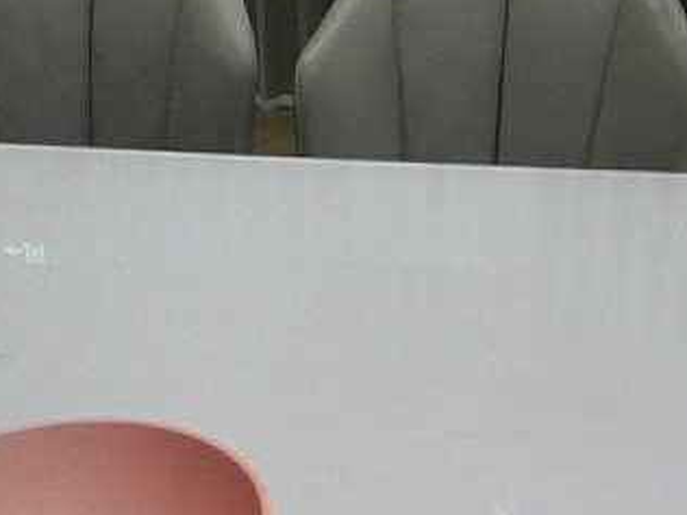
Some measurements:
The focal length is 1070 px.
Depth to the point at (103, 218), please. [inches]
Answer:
30.6 in.
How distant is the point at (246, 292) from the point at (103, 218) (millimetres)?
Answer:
175 mm.
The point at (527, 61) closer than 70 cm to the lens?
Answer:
No.
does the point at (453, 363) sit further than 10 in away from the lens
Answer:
Yes.
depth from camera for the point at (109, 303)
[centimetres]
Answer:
63.5 cm.
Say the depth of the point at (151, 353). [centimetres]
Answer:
57.4 cm.
